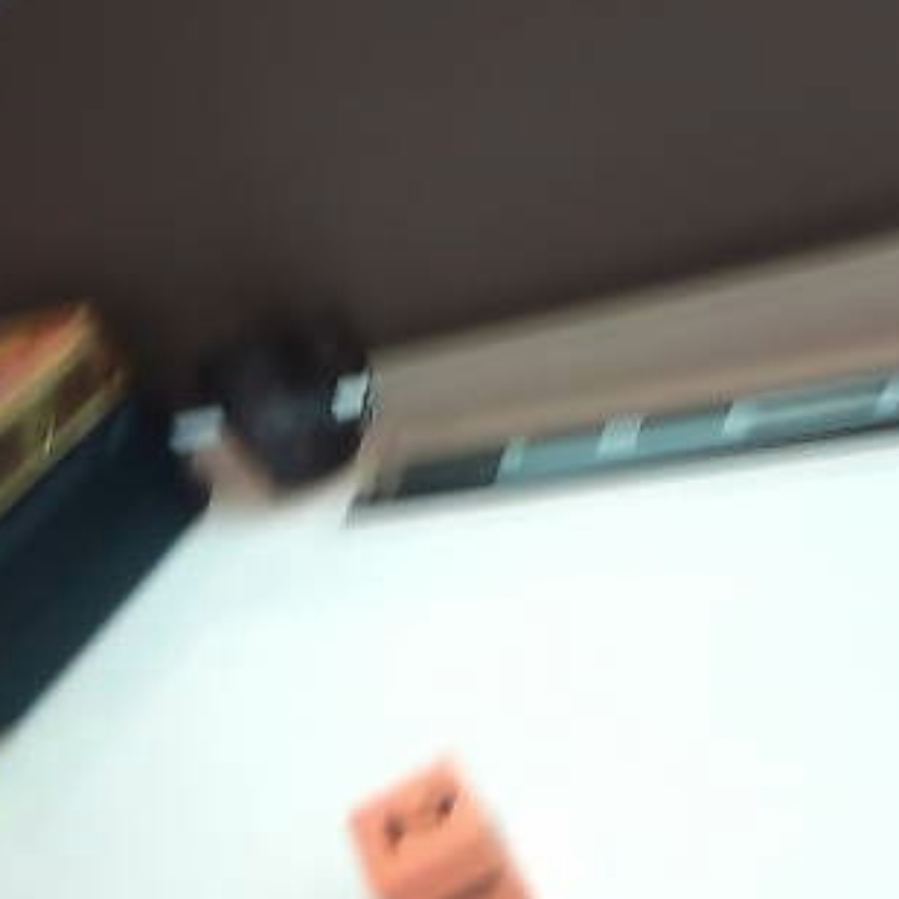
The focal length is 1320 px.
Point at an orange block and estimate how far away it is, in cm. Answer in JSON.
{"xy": [434, 859], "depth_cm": 49.1}
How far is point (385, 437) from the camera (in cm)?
89.3
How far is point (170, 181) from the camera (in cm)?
83.7
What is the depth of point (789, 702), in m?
0.541
